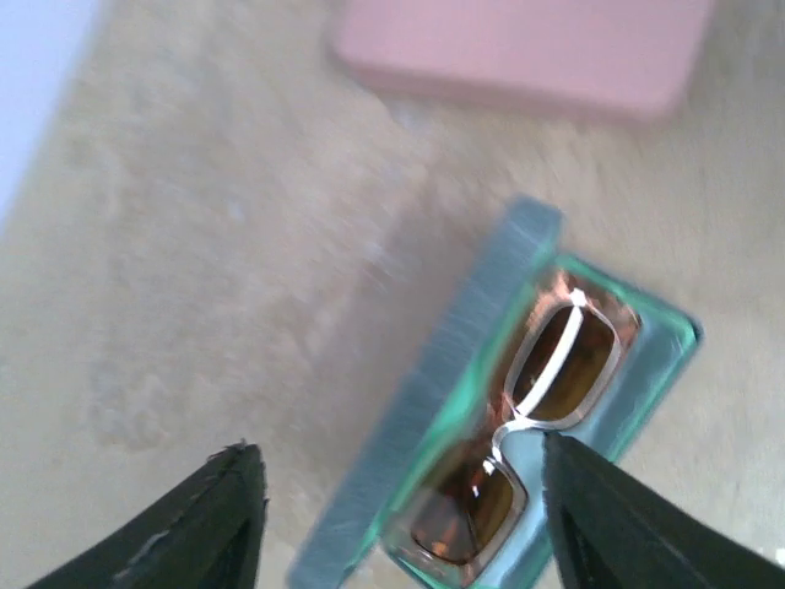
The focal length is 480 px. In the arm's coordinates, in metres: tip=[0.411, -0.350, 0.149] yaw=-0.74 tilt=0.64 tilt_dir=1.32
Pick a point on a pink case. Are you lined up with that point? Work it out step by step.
Pink case: at (573, 58)
Going straight down, the gripper lands at: (493, 402)
Offset right in the picture ≈ 0.040 m
Offset up in the picture ≈ 0.143 m
Picture right, in the arm's axes = (cos(yaw), sin(yaw)) = (cos(-0.74), sin(-0.74)) = (0.738, -0.674)
Picture up, in the arm's axes = (-sin(yaw), cos(yaw)) = (0.674, 0.738)
Move = offset right × picture right + offset up × picture up = 0.040 × (0.738, -0.674) + 0.143 × (0.674, 0.738) = (0.126, 0.079) m
Goal = tip + move = (0.411, -0.350) + (0.126, 0.079) = (0.537, -0.271) m
Distance to move = √(0.126² + 0.079²) = 0.149 m
Lined up (within 0.02 m)? 0.149 ≥ 0.02, so no
